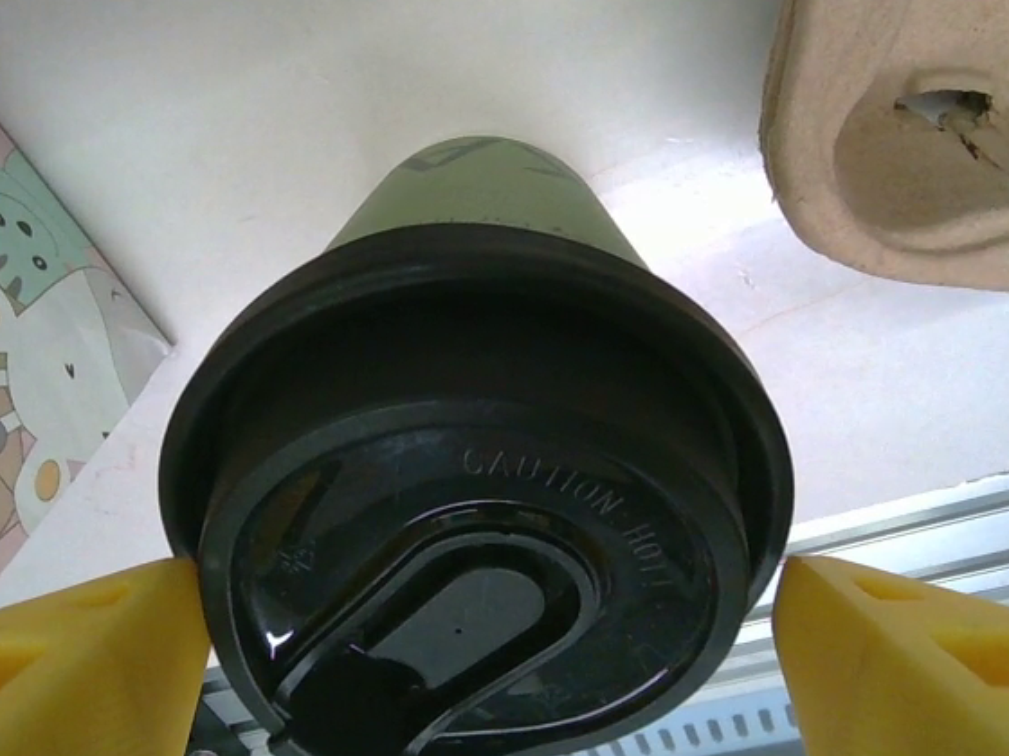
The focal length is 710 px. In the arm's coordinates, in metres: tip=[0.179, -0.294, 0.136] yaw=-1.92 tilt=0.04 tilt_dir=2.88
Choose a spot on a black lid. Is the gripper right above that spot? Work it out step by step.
Black lid: pixel (478, 497)
Going straight down, the gripper lands at: (490, 595)
Gap right in the picture ≈ -0.002 m
Gap up in the picture ≈ 0.022 m
Picture right, in the arm's axes = (cos(yaw), sin(yaw)) = (cos(-1.92), sin(-1.92)) = (-0.342, -0.940)
Picture up, in the arm's axes = (-sin(yaw), cos(yaw)) = (0.940, -0.342)
Move = gap right × picture right + gap up × picture up = -0.002 × (-0.342, -0.940) + 0.022 × (0.940, -0.342) = (0.021, -0.006) m
Target = tip + move = (0.179, -0.294) + (0.021, -0.006) = (0.200, -0.300) m
Length of the move = √(0.021² + (-0.006)²) = 0.022 m
Lined up (within 0.02 m)? 0.022 ≥ 0.02, so no
